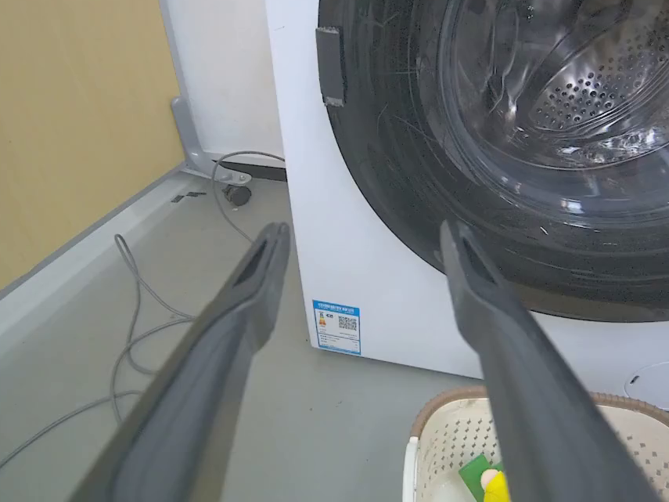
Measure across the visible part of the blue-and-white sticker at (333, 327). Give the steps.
Actual span ≈ 6.8 cm
Edge pixels: (315, 327), (359, 327)
Apparent span = 359 − 315 = 44 px
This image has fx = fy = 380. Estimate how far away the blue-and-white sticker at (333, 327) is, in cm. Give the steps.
Depth = focal length × actual span / apparent span = 380 × 6.8 / 44 = 58.7 cm
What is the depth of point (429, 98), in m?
0.35
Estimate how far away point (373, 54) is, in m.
0.31
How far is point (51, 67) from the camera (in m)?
0.68
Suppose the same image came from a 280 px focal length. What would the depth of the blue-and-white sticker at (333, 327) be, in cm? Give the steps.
Depth = focal length × actual span / apparent span = 280 × 6.8 / 44 = 43.3 cm
